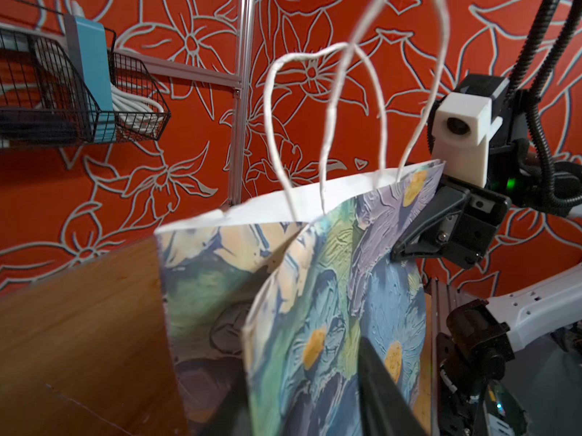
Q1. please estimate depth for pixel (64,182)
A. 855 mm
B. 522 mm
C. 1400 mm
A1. B

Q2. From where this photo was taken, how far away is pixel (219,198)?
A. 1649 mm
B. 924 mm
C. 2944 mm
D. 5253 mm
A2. B

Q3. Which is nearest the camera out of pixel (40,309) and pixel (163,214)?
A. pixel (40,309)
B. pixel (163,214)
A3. A

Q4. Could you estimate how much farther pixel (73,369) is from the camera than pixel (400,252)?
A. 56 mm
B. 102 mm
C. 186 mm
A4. C

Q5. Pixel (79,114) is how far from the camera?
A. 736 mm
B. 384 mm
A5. B

